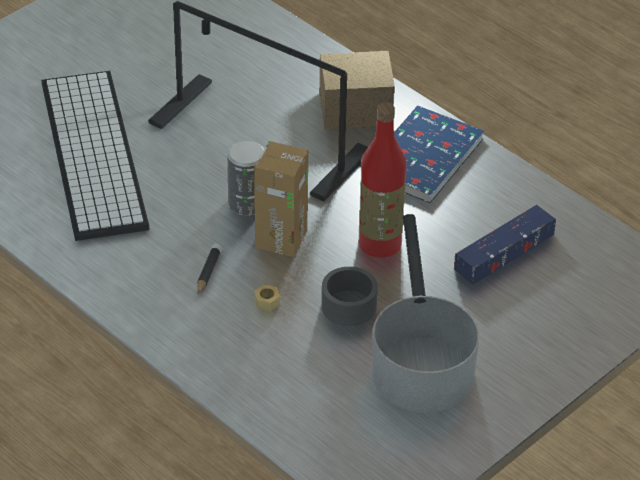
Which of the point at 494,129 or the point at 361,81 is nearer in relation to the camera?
the point at 361,81

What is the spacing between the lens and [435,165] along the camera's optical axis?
147.01 inches

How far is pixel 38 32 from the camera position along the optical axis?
4027 mm

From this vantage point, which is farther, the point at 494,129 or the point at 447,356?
the point at 494,129

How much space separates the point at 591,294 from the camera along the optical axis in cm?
353.3

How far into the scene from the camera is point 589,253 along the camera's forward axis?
3.605 meters

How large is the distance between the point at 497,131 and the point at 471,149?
149.2cm

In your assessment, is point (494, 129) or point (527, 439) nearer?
point (527, 439)

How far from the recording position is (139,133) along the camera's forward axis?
381.7cm

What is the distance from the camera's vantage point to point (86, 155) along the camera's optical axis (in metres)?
3.745

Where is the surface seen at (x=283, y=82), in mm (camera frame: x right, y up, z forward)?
(-68, 295, 3928)

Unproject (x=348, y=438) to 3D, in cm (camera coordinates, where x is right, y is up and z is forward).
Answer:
(4.5, -31.2, 329.4)

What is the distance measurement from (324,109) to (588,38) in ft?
6.223

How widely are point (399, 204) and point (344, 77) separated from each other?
0.244 m

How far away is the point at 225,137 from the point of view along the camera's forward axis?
381.2 cm

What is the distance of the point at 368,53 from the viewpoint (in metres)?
3.844

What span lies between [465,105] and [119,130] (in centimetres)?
170.9
